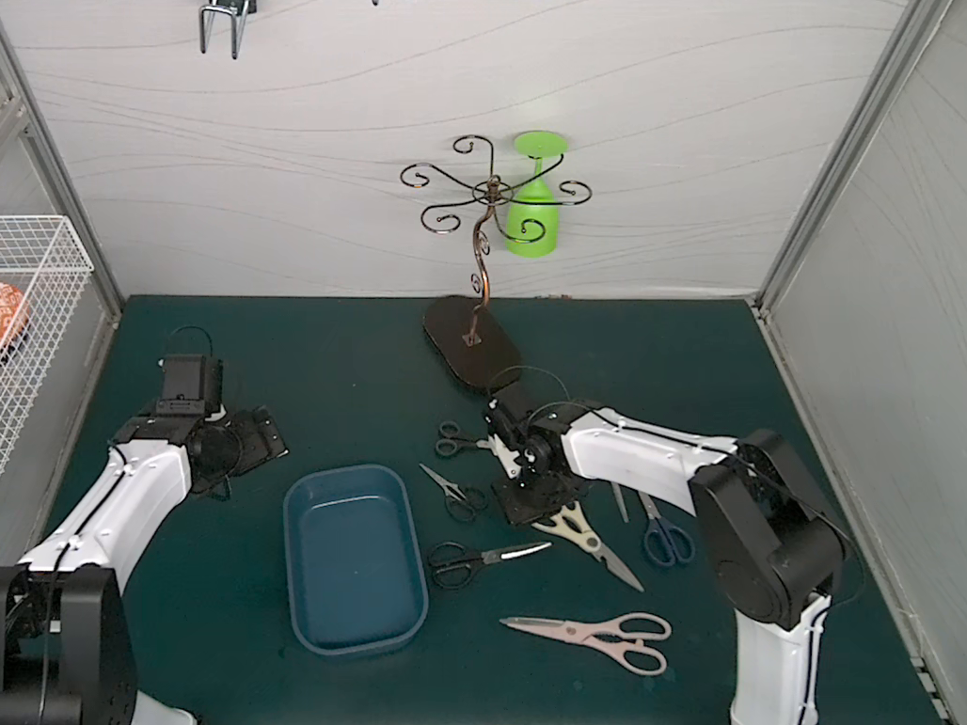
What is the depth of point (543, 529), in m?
0.95
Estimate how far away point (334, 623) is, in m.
0.87
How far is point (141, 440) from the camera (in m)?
0.62
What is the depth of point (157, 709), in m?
0.59
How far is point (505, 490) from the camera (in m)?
0.89
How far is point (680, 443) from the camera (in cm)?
60.1
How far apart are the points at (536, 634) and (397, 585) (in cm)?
18.5
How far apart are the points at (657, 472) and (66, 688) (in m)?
0.47
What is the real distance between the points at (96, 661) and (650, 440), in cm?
47.3
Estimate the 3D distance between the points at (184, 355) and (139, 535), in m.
0.23
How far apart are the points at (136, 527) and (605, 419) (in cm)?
43.5
